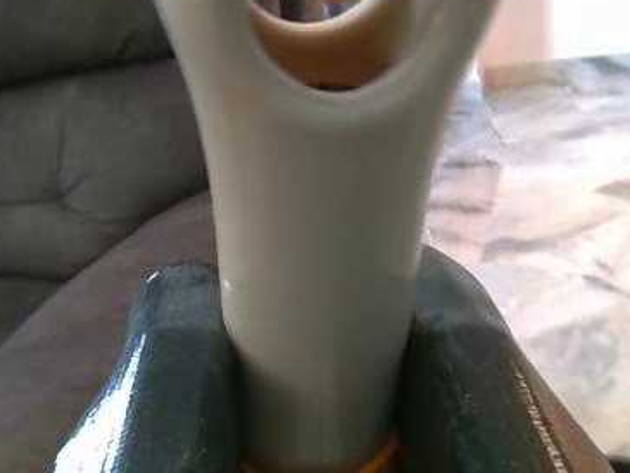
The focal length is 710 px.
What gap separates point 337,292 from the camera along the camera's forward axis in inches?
2.68

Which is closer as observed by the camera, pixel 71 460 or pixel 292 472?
pixel 71 460

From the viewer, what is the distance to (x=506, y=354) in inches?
2.83

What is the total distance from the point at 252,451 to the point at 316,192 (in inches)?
1.40

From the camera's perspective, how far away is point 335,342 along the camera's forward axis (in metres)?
0.071

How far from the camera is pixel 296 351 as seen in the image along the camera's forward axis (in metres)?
0.072

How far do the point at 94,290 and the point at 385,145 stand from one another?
2.487 feet

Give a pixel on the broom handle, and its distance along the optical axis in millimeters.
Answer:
[323,147], 60 millimeters

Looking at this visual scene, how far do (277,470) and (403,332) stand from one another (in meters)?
0.023

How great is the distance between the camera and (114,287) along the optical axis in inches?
30.39

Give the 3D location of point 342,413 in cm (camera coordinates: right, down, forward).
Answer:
(0.3, 1.9, 7.7)

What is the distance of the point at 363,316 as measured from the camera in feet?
0.232

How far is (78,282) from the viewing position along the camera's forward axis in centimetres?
79.4

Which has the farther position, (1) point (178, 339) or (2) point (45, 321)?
(2) point (45, 321)

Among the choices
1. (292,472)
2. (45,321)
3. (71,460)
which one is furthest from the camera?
(45,321)

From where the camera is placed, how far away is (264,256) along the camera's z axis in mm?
67

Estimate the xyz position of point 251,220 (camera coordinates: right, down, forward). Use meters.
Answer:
(-0.006, -0.002, 0.066)
